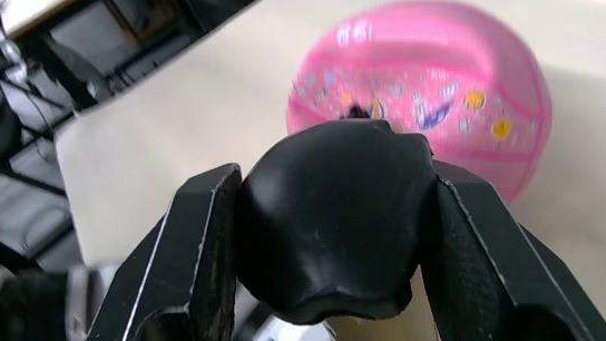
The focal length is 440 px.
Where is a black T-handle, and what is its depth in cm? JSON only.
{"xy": [333, 220], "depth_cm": 7.6}
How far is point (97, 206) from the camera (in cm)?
52.9
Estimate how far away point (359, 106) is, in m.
0.31
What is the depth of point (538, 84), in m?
0.23
